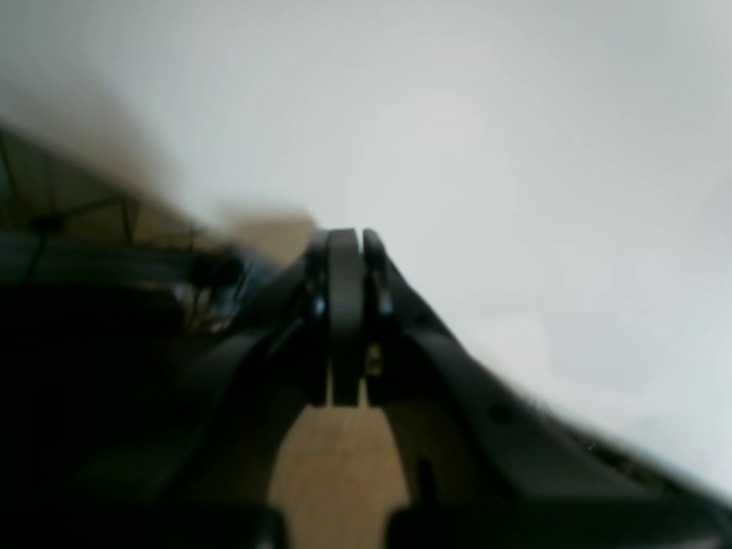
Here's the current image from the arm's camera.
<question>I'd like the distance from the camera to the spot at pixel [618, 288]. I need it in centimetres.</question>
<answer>11.9</answer>
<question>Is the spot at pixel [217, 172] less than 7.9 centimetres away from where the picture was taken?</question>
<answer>no</answer>
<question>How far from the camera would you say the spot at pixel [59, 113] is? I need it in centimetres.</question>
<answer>17.5</answer>
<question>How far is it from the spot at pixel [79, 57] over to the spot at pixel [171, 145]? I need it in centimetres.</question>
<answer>6.5</answer>
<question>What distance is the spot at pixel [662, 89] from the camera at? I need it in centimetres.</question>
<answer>12.0</answer>
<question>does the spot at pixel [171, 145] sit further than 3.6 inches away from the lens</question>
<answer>yes</answer>
